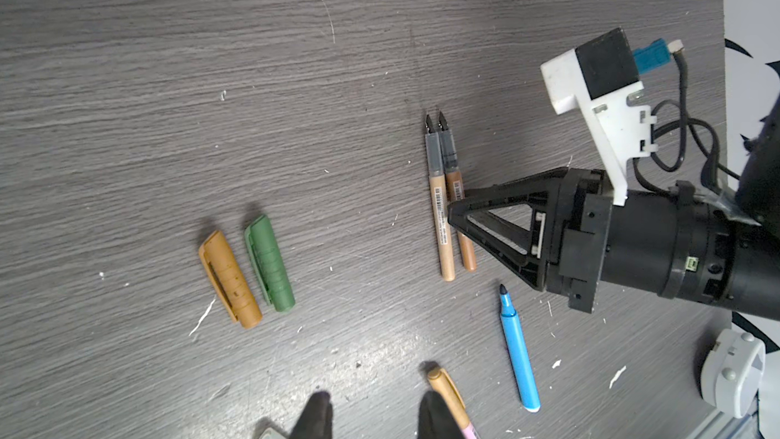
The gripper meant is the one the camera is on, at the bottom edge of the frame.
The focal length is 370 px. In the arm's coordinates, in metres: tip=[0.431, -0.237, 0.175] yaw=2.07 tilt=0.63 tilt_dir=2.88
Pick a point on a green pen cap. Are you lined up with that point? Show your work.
Green pen cap: at (269, 264)
Spot straight below the gripper: (258, 286)
Gap right in the picture ≈ 0.005 m
Gap up in the picture ≈ 0.014 m
Picture right, in the arm's axes = (cos(yaw), sin(yaw)) = (cos(2.07), sin(2.07)) = (-0.479, 0.878)
Picture up, in the arm's axes = (-sin(yaw), cos(yaw)) = (-0.878, -0.479)
Move = gap right * picture right + gap up * picture up = 0.005 * (-0.479, 0.878) + 0.014 * (-0.878, -0.479) = (-0.015, -0.002) m
Target = tip + move = (0.431, -0.237) + (-0.015, -0.002) = (0.416, -0.239) m
Distance to move = sqrt((-0.015)^2 + (-0.002)^2) = 0.015 m
Lined up (within 0.02 m)? 0.015 < 0.02, so yes
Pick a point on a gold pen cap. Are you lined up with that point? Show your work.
Gold pen cap: at (230, 281)
Spot straight below the gripper: (258, 286)
Gap right in the picture ≈ -0.017 m
Gap up in the picture ≈ 0.007 m
Picture right, in the arm's axes = (cos(yaw), sin(yaw)) = (cos(2.07), sin(2.07)) = (-0.479, 0.878)
Picture up, in the arm's axes = (-sin(yaw), cos(yaw)) = (-0.878, -0.479)
Move = gap right * picture right + gap up * picture up = -0.017 * (-0.479, 0.878) + 0.007 * (-0.878, -0.479) = (0.002, -0.018) m
Target = tip + move = (0.431, -0.237) + (0.002, -0.018) = (0.433, -0.255) m
Distance to move = sqrt(0.002^2 + (-0.018)^2) = 0.018 m
Lined up (within 0.02 m)? 0.018 < 0.02, so yes
